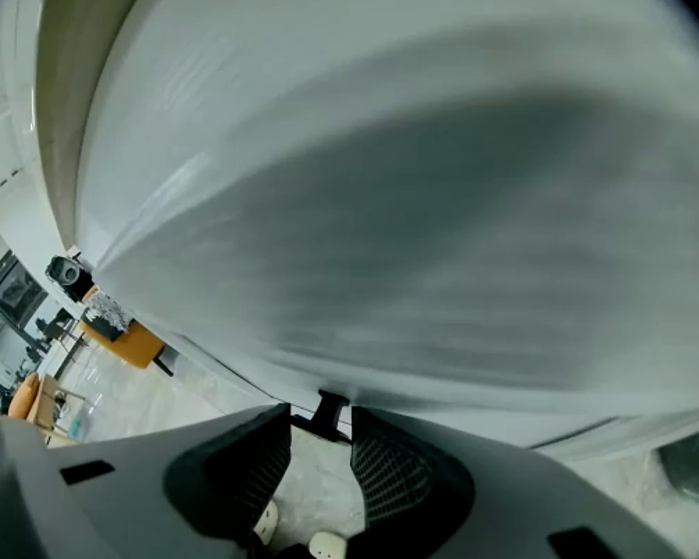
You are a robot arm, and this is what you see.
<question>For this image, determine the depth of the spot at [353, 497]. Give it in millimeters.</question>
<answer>approx. 371 mm</answer>
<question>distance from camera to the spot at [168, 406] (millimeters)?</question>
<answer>approx. 695 mm</answer>
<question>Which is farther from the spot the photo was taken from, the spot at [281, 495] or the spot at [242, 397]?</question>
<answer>the spot at [242, 397]</answer>
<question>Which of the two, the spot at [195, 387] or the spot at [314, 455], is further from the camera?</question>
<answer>the spot at [195, 387]</answer>
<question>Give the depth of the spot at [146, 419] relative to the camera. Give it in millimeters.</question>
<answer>approx. 656 mm</answer>
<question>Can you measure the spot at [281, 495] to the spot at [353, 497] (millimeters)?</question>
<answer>approx. 224 mm</answer>
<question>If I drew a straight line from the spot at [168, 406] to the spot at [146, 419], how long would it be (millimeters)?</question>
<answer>approx. 211 mm</answer>
